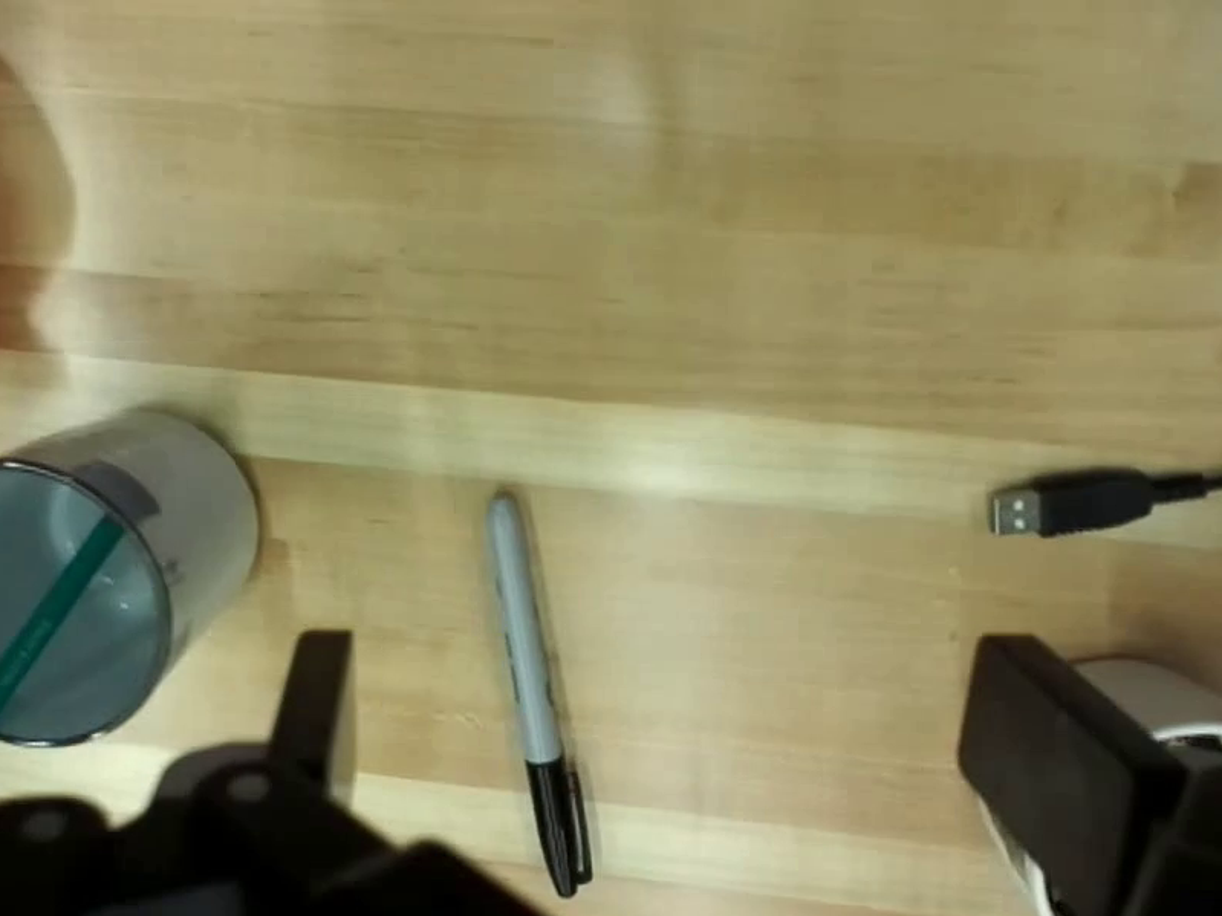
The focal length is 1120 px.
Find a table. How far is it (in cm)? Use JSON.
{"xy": [776, 305], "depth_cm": 32.8}
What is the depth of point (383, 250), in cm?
33.4
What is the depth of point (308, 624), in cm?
37.2
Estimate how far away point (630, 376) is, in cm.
33.8
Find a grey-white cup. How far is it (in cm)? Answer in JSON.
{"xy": [213, 514], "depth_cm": 31.4}
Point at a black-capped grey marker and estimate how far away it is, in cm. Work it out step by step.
Position in the image: (533, 688)
Endpoints: (499, 489), (575, 894)
Apparent size = √((575 − 499)² + (894 − 489)²) = 412 px
Real size ≈ 13.9 cm
Distance = focal length × real size / apparent size = 1120 × 13.9 / 412 = 37.8 cm
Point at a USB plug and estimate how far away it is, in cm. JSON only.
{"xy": [1100, 500], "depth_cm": 32.5}
